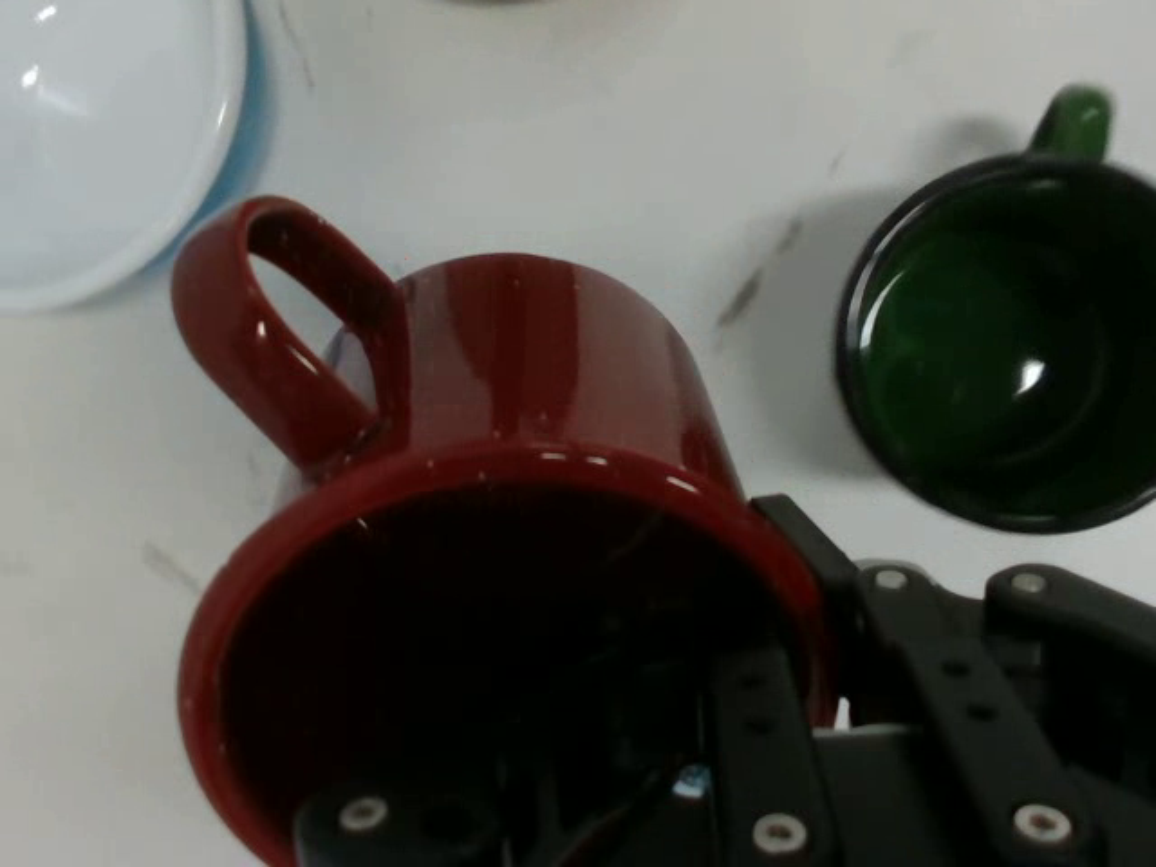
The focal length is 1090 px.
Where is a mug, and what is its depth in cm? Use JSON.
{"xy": [997, 347], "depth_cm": 32.6}
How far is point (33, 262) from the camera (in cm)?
35.2
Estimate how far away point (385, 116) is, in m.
0.366
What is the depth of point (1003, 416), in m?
0.327
